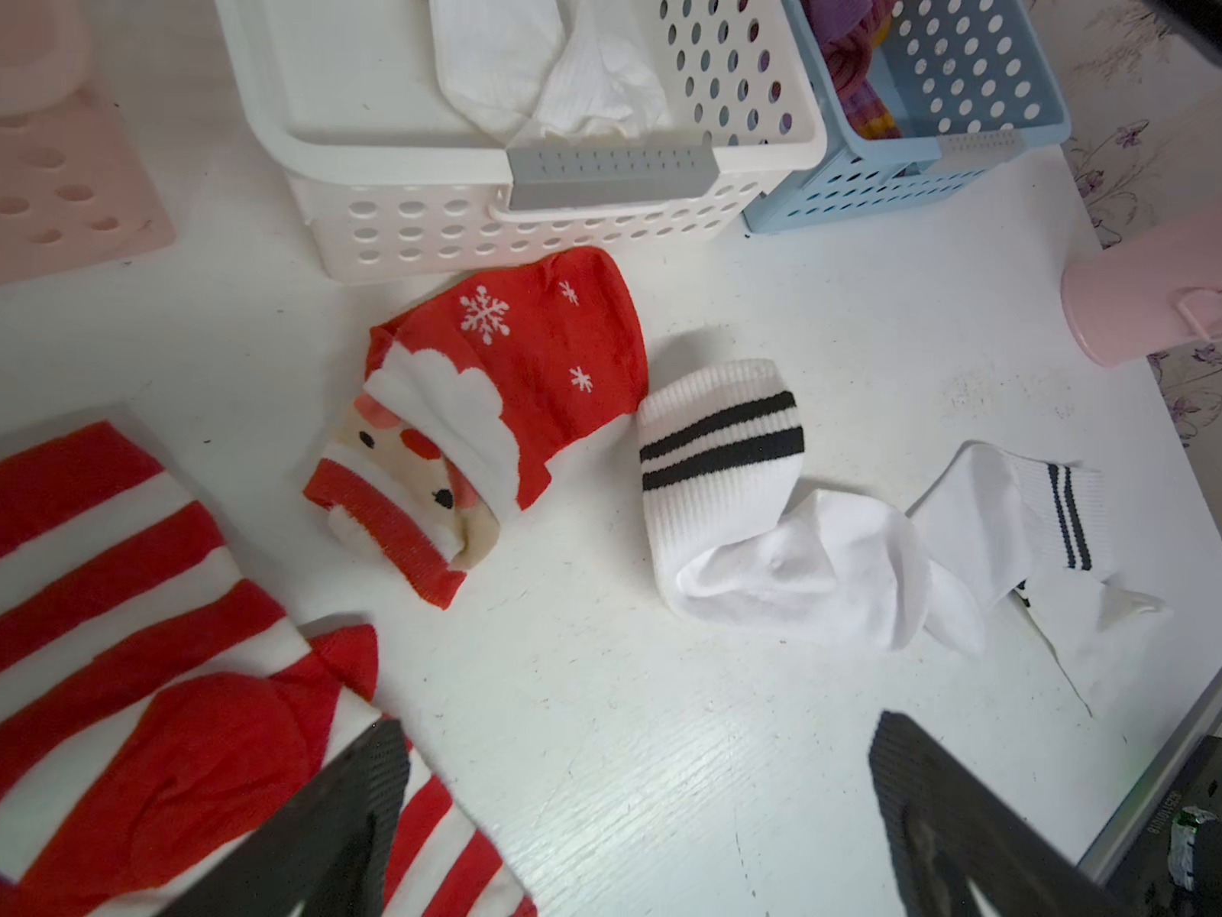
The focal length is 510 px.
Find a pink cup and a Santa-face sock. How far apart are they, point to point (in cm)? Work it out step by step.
Pink cup: at (1175, 288), depth ≈ 37.5 cm
Santa-face sock: at (502, 371), depth ≈ 21.8 cm
Offset in the image plane ≈ 45.6 cm
Depth offset = 37.5 − 21.8 = 15.7 cm
Distance = √(offset in the image plane² + depth offset²) = √(45.6² + 15.7²) = 48.2 cm
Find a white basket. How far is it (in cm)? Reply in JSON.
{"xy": [401, 176], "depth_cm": 14.4}
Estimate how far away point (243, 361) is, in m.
0.192
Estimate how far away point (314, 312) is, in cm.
20.5
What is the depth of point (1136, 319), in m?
0.401
